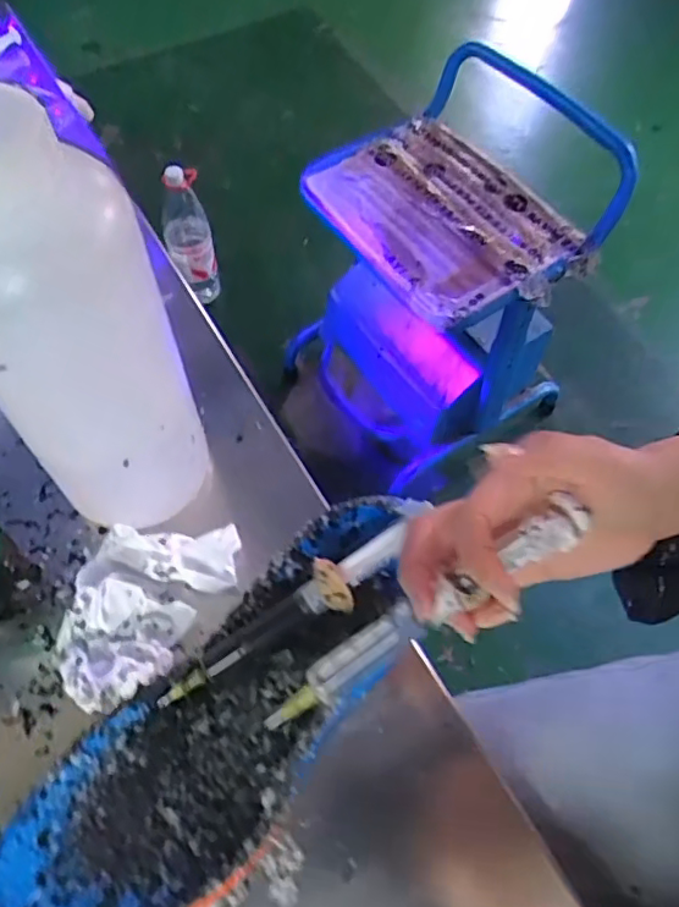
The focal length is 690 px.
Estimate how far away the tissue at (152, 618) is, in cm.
40.2
